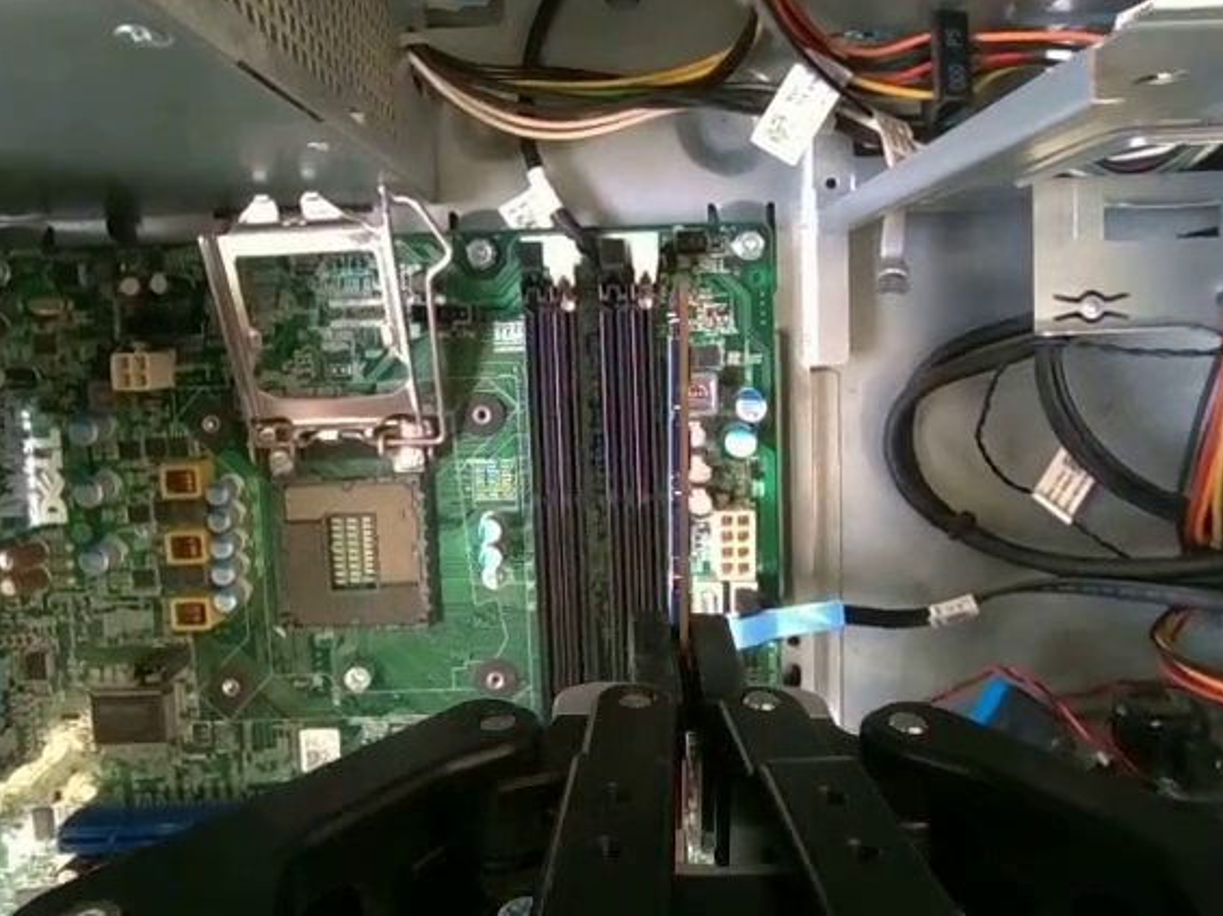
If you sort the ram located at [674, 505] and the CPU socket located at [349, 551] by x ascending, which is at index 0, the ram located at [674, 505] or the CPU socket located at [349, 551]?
the CPU socket
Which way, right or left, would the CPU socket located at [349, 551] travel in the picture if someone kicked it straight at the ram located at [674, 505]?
right
